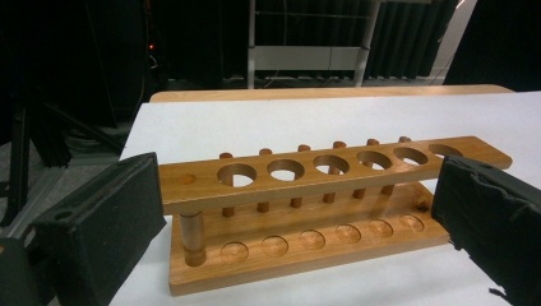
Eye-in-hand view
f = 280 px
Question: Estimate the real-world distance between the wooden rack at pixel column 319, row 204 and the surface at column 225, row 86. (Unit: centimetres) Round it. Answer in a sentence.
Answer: The real-world distance between the wooden rack at pixel column 319, row 204 and the surface at column 225, row 86 is approximately 200cm.

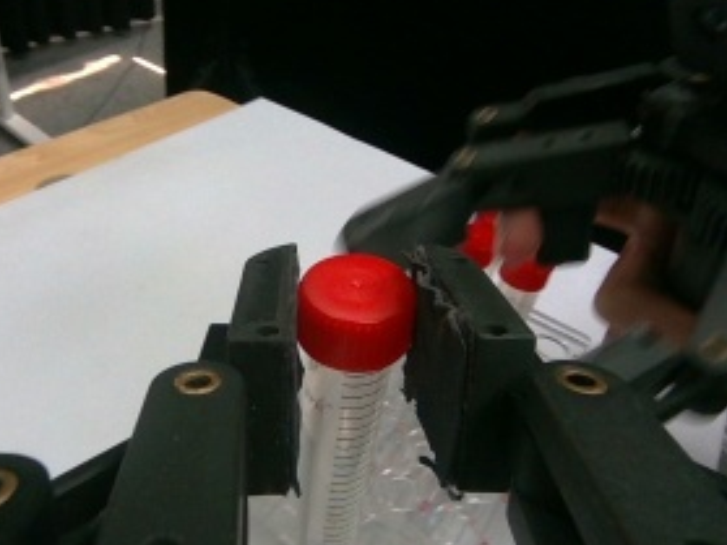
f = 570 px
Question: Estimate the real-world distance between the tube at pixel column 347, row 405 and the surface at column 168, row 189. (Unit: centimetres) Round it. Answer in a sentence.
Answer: The real-world distance between the tube at pixel column 347, row 405 and the surface at column 168, row 189 is approximately 42cm.

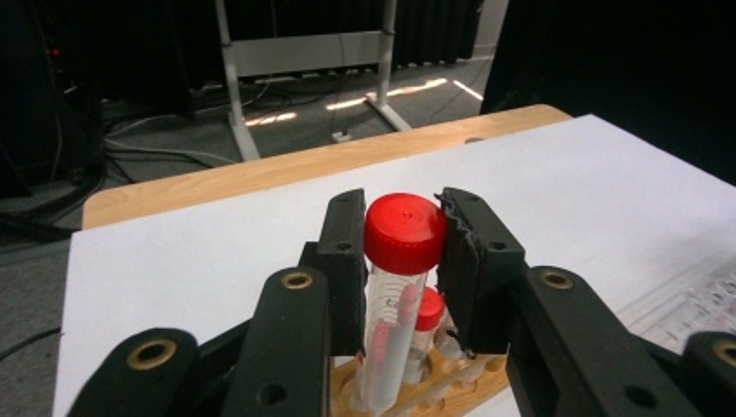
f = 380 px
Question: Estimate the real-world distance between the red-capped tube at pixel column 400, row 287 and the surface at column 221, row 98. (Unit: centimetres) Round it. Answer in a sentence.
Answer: The real-world distance between the red-capped tube at pixel column 400, row 287 and the surface at column 221, row 98 is approximately 217cm.

